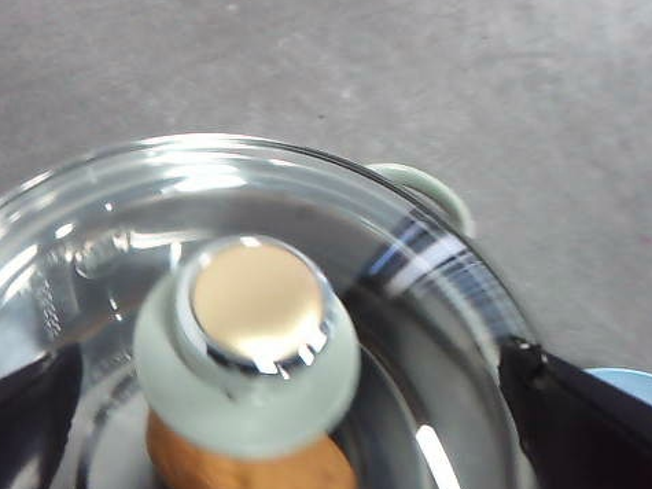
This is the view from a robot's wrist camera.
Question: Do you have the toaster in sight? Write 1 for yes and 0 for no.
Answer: 0

Question: Find the depth of the knob at (247, 326). In centimeters, please.
Answer: About 17.8 centimeters

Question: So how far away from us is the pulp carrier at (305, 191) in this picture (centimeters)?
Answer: No pulp carrier visible

